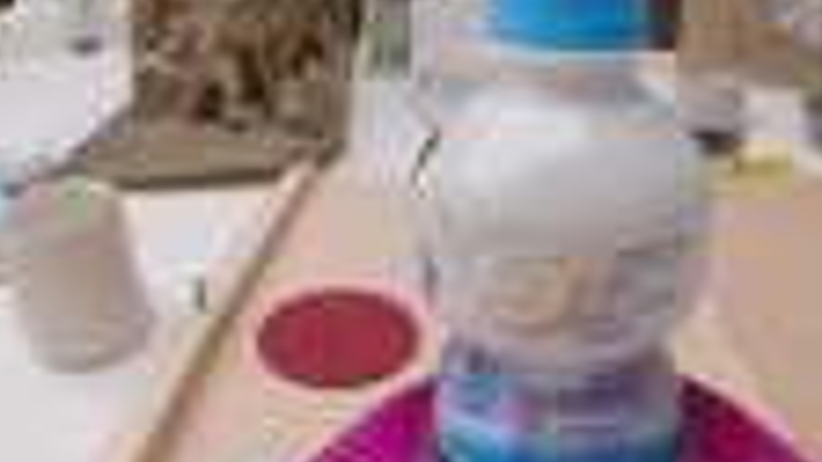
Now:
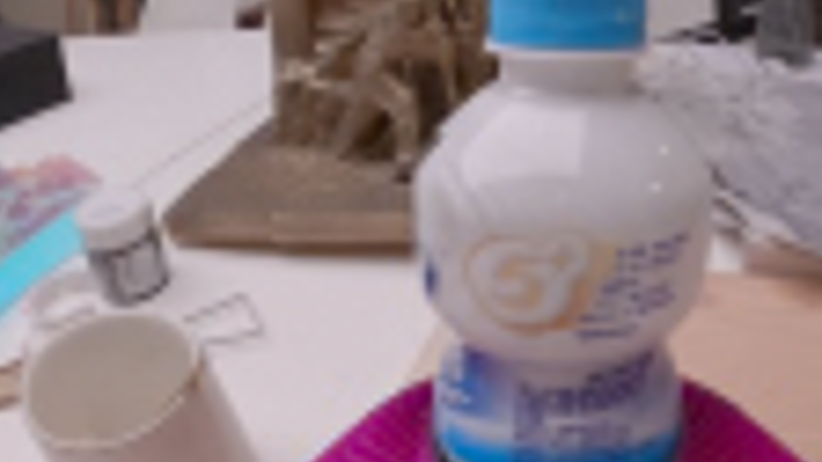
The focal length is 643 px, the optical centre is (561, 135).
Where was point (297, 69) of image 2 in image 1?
[148, 58]
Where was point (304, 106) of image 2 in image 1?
[154, 87]
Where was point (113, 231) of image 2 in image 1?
[22, 168]
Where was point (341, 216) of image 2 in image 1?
[188, 154]
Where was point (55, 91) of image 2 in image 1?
out of view
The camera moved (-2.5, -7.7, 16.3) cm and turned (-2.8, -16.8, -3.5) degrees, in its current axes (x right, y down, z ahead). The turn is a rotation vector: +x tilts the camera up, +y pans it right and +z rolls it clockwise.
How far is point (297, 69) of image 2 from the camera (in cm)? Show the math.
Same point in image 1: (148, 58)
Lens distortion: too large to triangulate
Depth ≈ 49.7 cm
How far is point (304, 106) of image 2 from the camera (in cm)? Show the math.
Same point in image 1: (154, 87)
Lens distortion: too large to triangulate
Depth ≈ 49.8 cm
